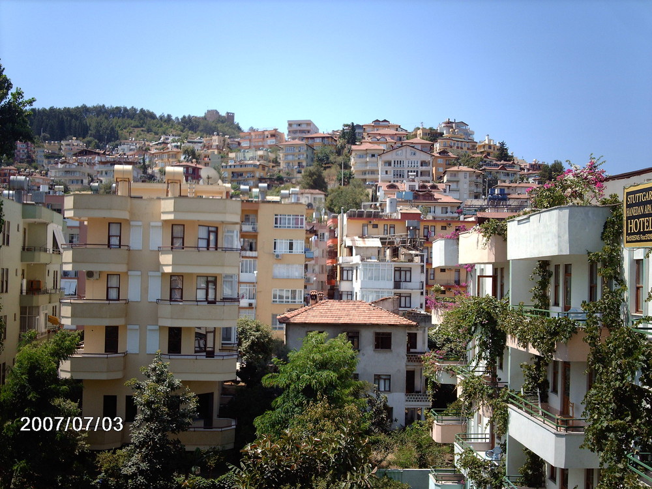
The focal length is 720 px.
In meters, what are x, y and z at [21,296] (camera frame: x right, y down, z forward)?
(-17.53, 3.02, 41.62)

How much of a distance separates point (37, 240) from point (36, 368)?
19.3 m

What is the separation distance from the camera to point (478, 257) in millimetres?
23156

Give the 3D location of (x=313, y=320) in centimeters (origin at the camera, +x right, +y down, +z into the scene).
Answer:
(-70, 421, 4009)

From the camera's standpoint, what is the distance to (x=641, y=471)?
13422 millimetres

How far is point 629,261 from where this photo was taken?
14.8m

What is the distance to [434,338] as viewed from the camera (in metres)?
25.6

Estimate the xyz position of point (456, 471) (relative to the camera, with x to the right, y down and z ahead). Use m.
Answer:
(4.60, 7.99, 25.45)

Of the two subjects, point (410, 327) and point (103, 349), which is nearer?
point (103, 349)

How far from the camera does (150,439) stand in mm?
27203

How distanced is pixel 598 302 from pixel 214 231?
2204 cm

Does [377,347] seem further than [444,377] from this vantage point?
Yes

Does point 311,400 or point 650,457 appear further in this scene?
point 311,400

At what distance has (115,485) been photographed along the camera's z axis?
89.2ft

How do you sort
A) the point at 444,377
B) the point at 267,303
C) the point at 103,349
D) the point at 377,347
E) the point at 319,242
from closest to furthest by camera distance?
the point at 444,377
the point at 103,349
the point at 377,347
the point at 267,303
the point at 319,242

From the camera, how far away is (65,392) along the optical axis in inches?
1041

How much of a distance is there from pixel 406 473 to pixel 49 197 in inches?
2054

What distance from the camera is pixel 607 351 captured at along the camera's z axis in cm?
1440

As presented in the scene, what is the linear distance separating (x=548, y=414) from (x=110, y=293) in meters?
22.8

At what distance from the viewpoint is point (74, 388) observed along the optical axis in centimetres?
2977

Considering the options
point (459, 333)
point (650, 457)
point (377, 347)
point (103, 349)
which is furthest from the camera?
point (377, 347)

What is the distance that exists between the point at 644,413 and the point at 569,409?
177 inches

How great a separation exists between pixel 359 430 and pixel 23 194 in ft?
102
